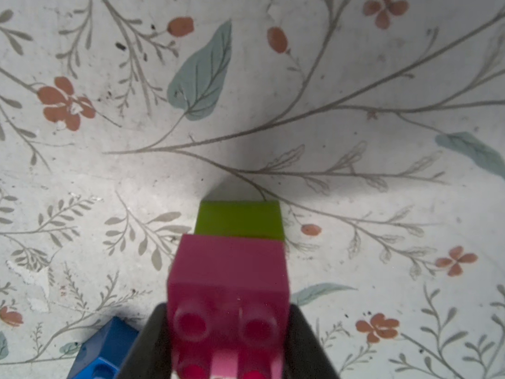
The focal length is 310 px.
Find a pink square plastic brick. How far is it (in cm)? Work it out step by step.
Location: (227, 280)
Endpoints: (167, 309), (288, 317)
Apparent span = √((288 − 167)² + (317 − 309)²) = 121 px
True span ≈ 3.1 cm
Distance from the camera = focal length × true span ÷ apparent span = 310 × 3.1 ÷ 121 = 7.9 cm
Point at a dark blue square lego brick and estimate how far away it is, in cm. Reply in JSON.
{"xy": [101, 356], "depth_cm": 13.8}
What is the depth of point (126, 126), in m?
0.113
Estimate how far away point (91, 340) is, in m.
0.155
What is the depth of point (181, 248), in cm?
9.0
